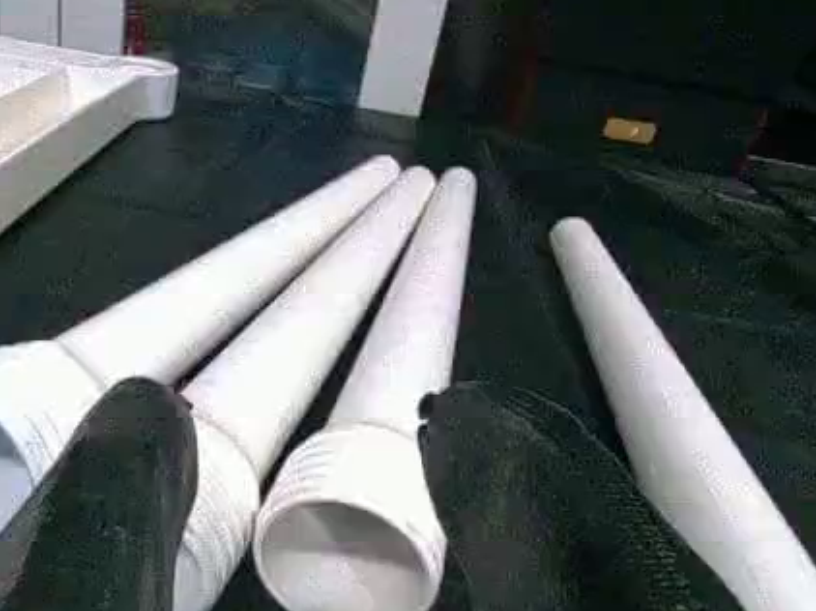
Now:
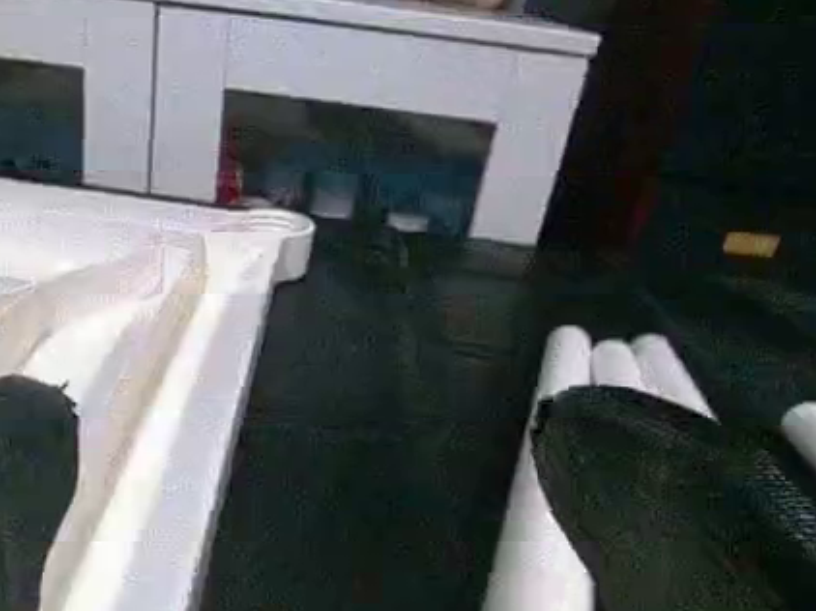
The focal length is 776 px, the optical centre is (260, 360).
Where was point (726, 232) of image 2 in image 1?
[606, 118]
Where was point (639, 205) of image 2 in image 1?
[520, 87]
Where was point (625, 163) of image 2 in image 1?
[514, 48]
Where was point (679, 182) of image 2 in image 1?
[557, 65]
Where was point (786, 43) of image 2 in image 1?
out of view
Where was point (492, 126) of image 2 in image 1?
out of view
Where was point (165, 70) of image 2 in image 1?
out of view
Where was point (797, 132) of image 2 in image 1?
[666, 19]
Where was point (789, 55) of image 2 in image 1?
out of view
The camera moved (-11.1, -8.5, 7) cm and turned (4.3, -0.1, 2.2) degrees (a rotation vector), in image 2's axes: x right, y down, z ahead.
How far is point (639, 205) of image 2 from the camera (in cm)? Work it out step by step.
Same point in image 1: (520, 87)
Lens distortion: small
Without the rotation = (520, 87) rotated by (-4.3, 0.1, -2.2) degrees = (506, 141)
Shift in x = 506 − 639 = -133 px
Pixels from centre = 506 − 260 = 246 px
Depth = (focal length × move right − pixels from centre × move ahead) ÷ shift = (776 × (-11.1) − 246 × 7) ÷ (-133) = (-8613.6 − 1722) ÷ (-133) = -10335.6 ÷ (-133) = 77.7 cm
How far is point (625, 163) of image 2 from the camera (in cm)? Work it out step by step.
Same point in image 1: (514, 48)
Lens distortion: small
Without the rotation = (514, 48) rotated by (-4.3, 0.1, -2.2) degrees = (498, 104)
Shift in x = 498 − 625 = -127 px
Pixels from centre = 498 − 260 = 238 px
Depth = (focal length × move right − pixels from centre × move ahead) ÷ shift = (776 × (-11.1) − 238 × 7) ÷ (-127) = (-8613.6 − 1666) ÷ (-127) = -10279.6 ÷ (-127) = 80.9 cm
